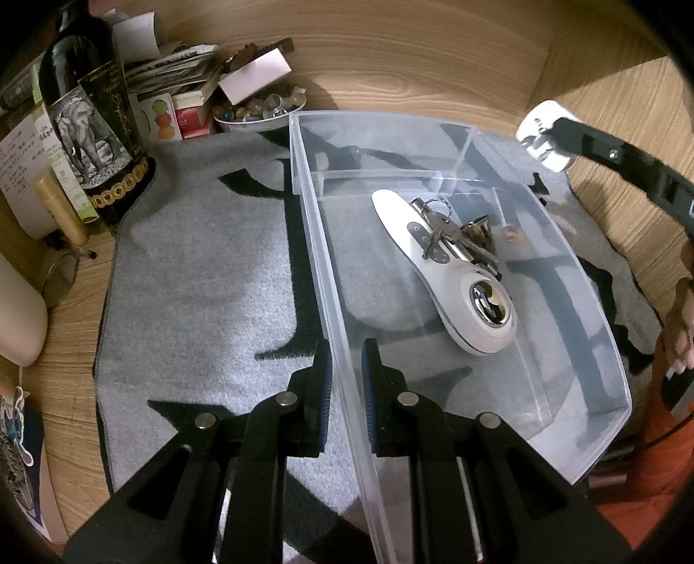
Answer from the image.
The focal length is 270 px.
Determine whether the point at column 565, row 262 is positioned at a distance of less than 9 centimetres from the camera.
nope
Determine whether the point at column 429, row 369 is positioned at a distance of less than 10 centimetres from the camera.
nope
Determine whether the point at column 513, row 243 is positioned at a distance of less than 10 centimetres from the camera.
nope
Determine whether the point at column 552, row 235 is positioned at a distance of less than 8 centimetres from the camera.
nope
Determine whether the point at column 387, row 117 is positioned at a distance of less than 10 centimetres from the camera.
nope
Determine whether the point at column 484, row 195 is positioned at a distance of less than 30 centimetres from the camera.
yep
Find the depth of the point at column 273, row 56. A rough figure will do. Say it as you would aloud.
nineteen centimetres
Can you measure the point at column 273, row 56 to the point at column 552, row 235? A rough figure will do. Say it as you would aloud.
twenty-nine centimetres
